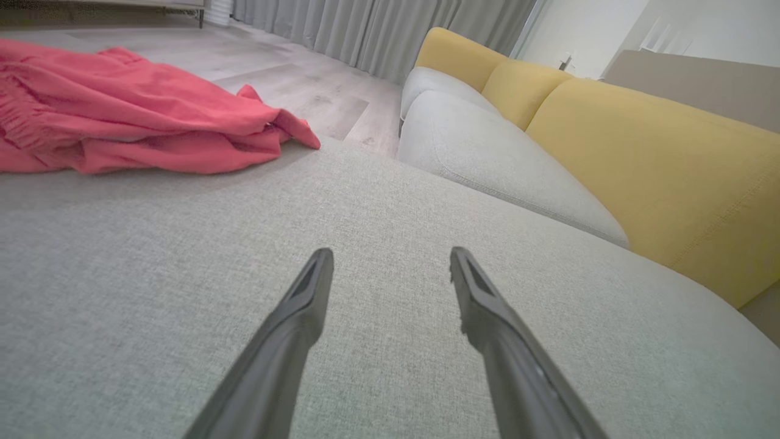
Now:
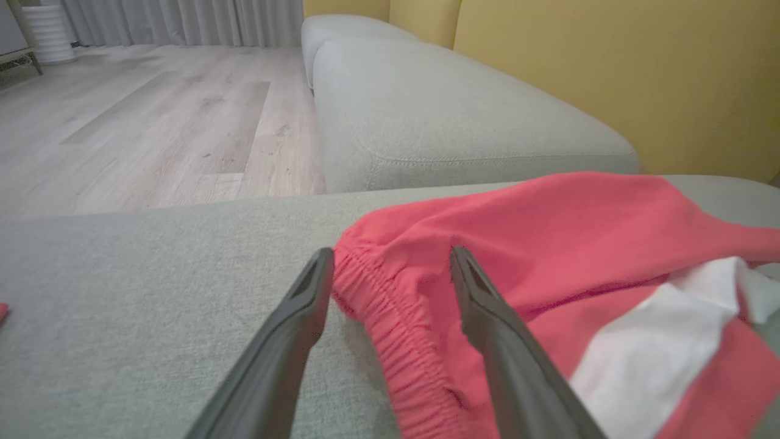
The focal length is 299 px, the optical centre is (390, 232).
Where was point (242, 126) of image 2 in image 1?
[339, 125]
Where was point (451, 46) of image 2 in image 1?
[524, 129]
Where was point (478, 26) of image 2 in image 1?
[550, 121]
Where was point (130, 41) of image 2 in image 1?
[271, 30]
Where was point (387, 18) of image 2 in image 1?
[481, 91]
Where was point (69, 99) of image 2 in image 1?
[218, 54]
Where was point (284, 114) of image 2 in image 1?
[372, 130]
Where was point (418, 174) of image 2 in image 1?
[468, 188]
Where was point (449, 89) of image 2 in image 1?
[508, 151]
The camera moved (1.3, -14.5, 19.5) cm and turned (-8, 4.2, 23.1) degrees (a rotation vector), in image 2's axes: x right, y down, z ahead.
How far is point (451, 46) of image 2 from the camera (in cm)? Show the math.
Same point in image 1: (524, 129)
Lens distortion: small
With the camera's turn undone = (524, 129) rotated by (8, -4.2, -23.1) degrees = (446, 41)
Disparity in x = 446 − 451 = -5 px, too small to triangulate
Depth ≈ 135.8 cm
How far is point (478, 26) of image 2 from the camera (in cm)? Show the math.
Same point in image 1: (550, 121)
Lens distortion: small
With the camera's turn undone = (550, 121) rotated by (8, -4.2, -23.1) degrees = (468, 22)
Disparity in x = 468 − 478 = -10 px
Pixels from centre = 468 − 390 = 78 px
Depth = (focal length × move right − pixels from centre × move ahead) ÷ disparity = (299 × 1.3 − 78 × 19.5) ÷ (-10) = (388.7 − 1521) ÷ (-10) = -1132.3 ÷ (-10) = 113.2 cm
